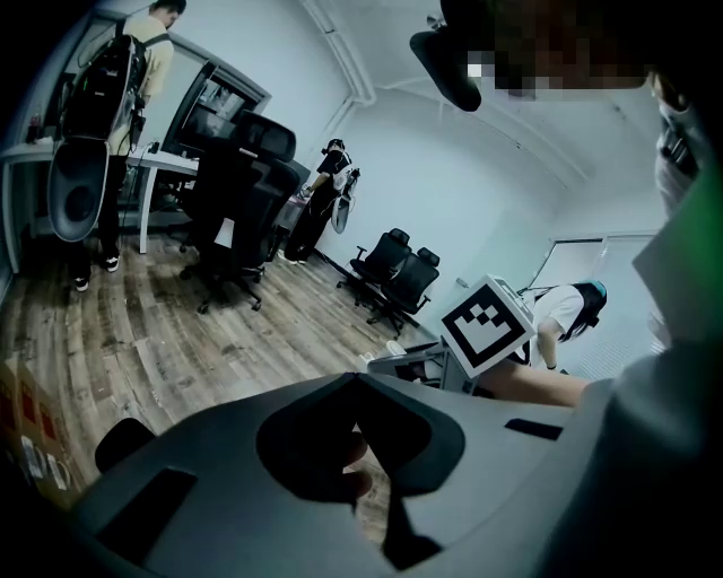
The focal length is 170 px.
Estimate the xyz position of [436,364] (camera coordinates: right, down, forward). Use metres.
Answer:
(0.078, 0.074, 0.154)

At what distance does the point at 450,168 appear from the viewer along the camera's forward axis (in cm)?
204.8

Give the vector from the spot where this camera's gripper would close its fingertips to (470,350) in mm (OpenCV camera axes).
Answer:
(84, -4, 11)

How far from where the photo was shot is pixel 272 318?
1.227 meters

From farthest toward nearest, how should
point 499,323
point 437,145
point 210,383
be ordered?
point 437,145
point 210,383
point 499,323

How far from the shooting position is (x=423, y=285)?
7.609ft

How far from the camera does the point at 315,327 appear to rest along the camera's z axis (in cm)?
143.7

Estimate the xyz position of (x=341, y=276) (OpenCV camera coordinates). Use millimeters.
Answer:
(-294, -249, 2905)

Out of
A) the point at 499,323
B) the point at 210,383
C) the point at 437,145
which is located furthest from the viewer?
the point at 437,145

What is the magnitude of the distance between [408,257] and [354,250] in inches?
36.14

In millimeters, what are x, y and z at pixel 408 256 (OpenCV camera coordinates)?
(728, -496, 2426)

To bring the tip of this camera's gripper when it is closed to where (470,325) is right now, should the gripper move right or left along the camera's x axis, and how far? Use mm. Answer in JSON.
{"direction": "right", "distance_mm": 85}

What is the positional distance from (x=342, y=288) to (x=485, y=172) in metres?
2.794

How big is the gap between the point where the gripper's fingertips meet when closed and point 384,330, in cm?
207.5

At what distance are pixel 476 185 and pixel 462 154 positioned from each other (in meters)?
0.549

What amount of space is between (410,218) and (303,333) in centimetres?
218.8

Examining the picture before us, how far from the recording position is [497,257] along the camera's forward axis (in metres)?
2.068

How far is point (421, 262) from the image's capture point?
2363mm

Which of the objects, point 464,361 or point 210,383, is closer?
point 464,361

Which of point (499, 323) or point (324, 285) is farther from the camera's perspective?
point (324, 285)

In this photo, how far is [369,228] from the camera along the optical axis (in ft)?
8.681

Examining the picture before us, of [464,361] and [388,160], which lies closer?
[464,361]

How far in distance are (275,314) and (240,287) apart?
39.5cm

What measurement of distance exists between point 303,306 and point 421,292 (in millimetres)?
1596

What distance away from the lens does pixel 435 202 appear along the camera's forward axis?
2.237 metres

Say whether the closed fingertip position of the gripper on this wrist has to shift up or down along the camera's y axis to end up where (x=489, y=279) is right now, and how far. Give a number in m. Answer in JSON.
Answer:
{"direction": "up", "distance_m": 0.063}

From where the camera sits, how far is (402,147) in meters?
2.180
